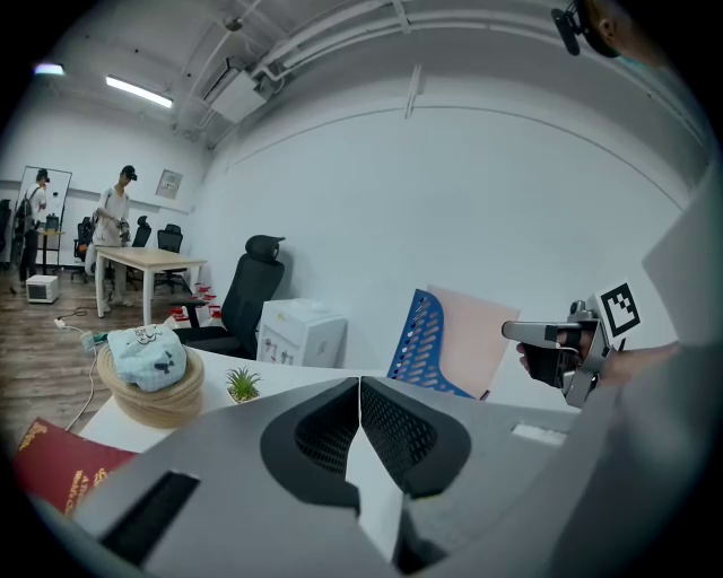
(1) Work out how far the surface at [264, 334] is from the camera's viewpoint. (Unit: mm)
Solution: That's 719 mm.
(2) How far is the surface at [264, 334] away from the surface at [412, 251], in mm?
Solution: ~781 mm
(3) Which is at a greater distance from the camera, the surface at [412, 251] or the surface at [345, 359]?
Solution: I'd go with the surface at [345, 359].
(4) Judging by depth only, is the surface at [425, 233] nearer to the viewer than the surface at [347, 305]?
Solution: Yes
(5) Taking the surface at [389, 152] as the closer one, how much farther is the surface at [306, 176], in mm?
Solution: 259 mm behind.
(6) Measure how far the surface at [306, 176] and the surface at [389, 152] are from each other. (Unit: mm)
Solution: That's roughly 600 mm.
